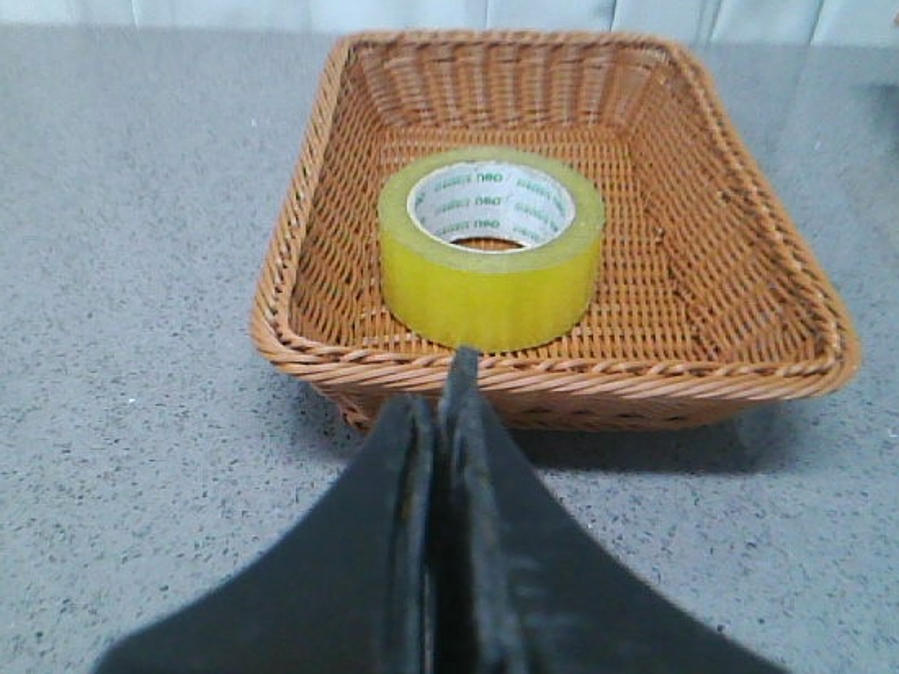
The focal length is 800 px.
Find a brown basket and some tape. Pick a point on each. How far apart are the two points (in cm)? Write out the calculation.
Brown basket: at (713, 318), depth ≈ 39.5 cm
Tape: at (510, 300), depth ≈ 35.9 cm
Gap across the image ≈ 10.3 cm
Depth gap = 39.5 - 35.9 = 3.6 cm
Total distance = √(gap across the image² + depth gap²) = √(10.3² + 3.6²) = 10.9 cm
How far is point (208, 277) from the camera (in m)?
0.444
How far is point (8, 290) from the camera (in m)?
0.430
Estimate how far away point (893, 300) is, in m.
0.446
